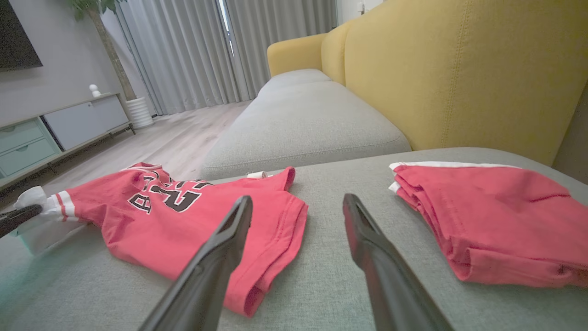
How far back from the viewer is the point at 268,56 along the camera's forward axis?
2.53m

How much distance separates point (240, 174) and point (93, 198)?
296mm

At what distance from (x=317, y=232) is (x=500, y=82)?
0.48 metres

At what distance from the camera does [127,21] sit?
2.96 m

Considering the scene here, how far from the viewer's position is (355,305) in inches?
6.58

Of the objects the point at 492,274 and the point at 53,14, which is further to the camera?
the point at 53,14

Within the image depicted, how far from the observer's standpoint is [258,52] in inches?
124.95

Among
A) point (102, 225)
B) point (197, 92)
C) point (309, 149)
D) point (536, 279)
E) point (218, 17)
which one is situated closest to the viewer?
point (536, 279)

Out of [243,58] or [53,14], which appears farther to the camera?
[243,58]

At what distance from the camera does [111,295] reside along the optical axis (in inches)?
8.05

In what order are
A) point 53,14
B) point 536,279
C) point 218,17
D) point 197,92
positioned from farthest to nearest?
point 197,92
point 218,17
point 53,14
point 536,279

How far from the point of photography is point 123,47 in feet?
9.89

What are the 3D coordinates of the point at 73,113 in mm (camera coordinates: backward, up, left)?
(-1937, 631, 1965)

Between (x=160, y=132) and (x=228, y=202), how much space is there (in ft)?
9.03

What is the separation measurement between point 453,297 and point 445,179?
0.368 ft

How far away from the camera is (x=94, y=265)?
0.24 metres

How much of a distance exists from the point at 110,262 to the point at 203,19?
3719mm

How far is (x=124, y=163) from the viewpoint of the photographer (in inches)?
71.27

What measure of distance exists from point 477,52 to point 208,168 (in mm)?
619

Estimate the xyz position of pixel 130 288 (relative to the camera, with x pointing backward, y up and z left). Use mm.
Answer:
(-208, -98, 153)

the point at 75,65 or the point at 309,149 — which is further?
the point at 75,65

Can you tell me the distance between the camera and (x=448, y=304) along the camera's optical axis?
0.16 m

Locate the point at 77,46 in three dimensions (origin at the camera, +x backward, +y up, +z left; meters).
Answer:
(-2.346, 1.514, 2.380)
